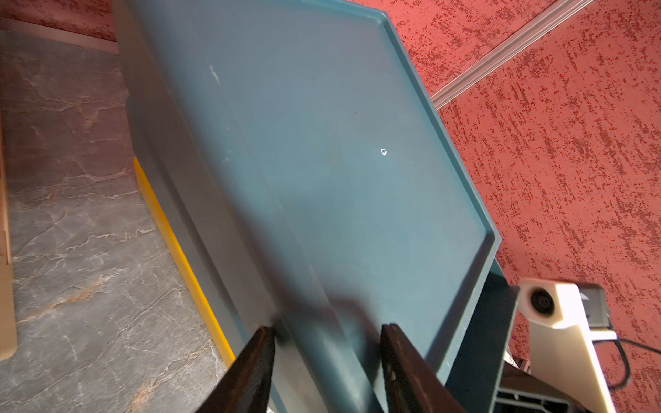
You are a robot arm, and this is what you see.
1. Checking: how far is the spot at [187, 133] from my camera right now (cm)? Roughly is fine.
roughly 8cm
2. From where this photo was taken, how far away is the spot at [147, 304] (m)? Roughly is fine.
roughly 0.23m
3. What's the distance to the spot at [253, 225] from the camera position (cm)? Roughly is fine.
roughly 8cm
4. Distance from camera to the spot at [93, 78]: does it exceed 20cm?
yes
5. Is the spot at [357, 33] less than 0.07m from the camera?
no
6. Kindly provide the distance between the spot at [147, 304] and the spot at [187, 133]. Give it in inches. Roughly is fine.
roughly 9in
